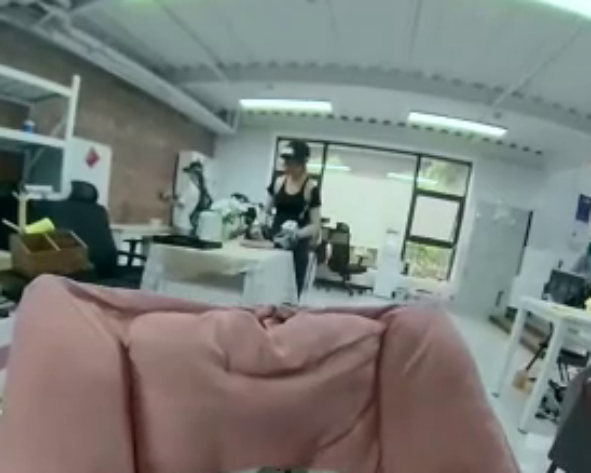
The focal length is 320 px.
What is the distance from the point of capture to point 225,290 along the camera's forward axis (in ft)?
5.094

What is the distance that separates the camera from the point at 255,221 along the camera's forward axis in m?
2.310

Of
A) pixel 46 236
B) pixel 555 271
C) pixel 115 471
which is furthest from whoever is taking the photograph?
pixel 555 271

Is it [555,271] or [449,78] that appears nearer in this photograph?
[449,78]

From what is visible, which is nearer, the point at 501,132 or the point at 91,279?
the point at 91,279

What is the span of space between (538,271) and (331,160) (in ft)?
12.175

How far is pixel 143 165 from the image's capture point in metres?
3.945

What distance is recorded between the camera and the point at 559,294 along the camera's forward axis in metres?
4.724

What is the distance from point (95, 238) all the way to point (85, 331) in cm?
197.9

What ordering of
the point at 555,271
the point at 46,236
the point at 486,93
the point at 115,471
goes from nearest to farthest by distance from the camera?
the point at 115,471
the point at 46,236
the point at 486,93
the point at 555,271

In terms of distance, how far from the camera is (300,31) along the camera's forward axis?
3.068 metres

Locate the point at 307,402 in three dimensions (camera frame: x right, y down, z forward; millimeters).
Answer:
(17, 212, 383)

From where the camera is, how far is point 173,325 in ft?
1.226

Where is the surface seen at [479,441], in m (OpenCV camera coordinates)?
(0.260, 0.268, 0.359)

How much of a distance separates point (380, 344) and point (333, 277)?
15.885ft

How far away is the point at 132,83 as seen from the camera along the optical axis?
353.2 cm

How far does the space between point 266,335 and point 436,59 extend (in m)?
3.639

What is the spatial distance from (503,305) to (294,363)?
5515 mm

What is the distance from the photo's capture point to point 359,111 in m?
4.659

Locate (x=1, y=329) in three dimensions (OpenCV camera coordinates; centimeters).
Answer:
(-73.6, 19.6, 61.8)

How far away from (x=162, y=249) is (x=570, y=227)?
5.934 m

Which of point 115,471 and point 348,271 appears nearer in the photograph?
point 115,471

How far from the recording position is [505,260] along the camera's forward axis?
4698 millimetres
